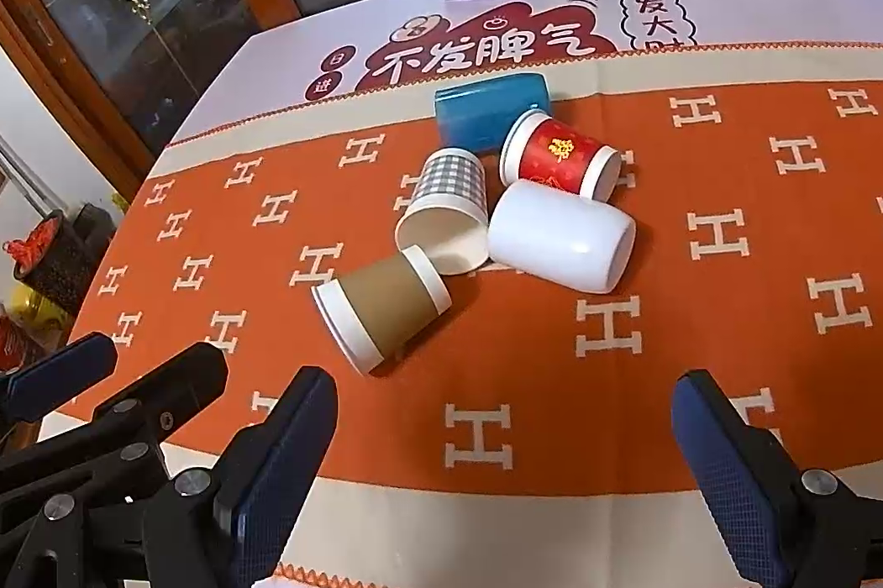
Operator: In the camera image, the brown paper cup at <381, 304> is absent from which side of the red cup at <544, 152>: left or right?
(1) left
(2) right
Robot: 2
Operator: If the brown paper cup at <381, 304> were nudged slightly to the right from the camera's view, would the brown paper cup at <381, 304> and the white cup at <567, 239> end up closer together or further apart?
(1) further apart
(2) closer together
Robot: 2
